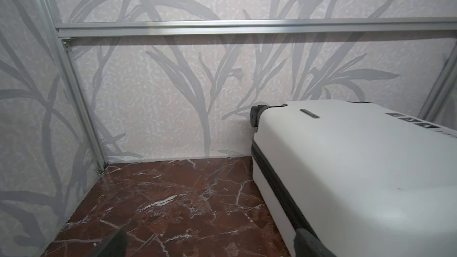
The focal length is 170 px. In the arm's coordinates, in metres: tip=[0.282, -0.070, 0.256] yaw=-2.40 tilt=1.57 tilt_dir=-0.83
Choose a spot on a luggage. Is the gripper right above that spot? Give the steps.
Luggage: pixel (355, 170)
Where the gripper would land: below the image
Gap right in the image ≈ 0.182 m
Gap up in the image ≈ 0.113 m
Image right, in the arm's axes = (cos(yaw), sin(yaw)) = (cos(-2.40), sin(-2.40)) = (-0.737, -0.675)
Image up, in the arm's axes = (-sin(yaw), cos(yaw)) = (0.675, -0.737)
Move = gap right × image right + gap up × image up = 0.182 × (-0.737, -0.675) + 0.113 × (0.675, -0.737) = (-0.058, -0.206) m
Goal = tip + move = (0.282, -0.070) + (-0.058, -0.206) = (0.224, -0.276) m
Length of the move = √((-0.058)² + (-0.206)²) = 0.214 m
Lined up (within 0.02 m)? 0.214 ≥ 0.02, so no
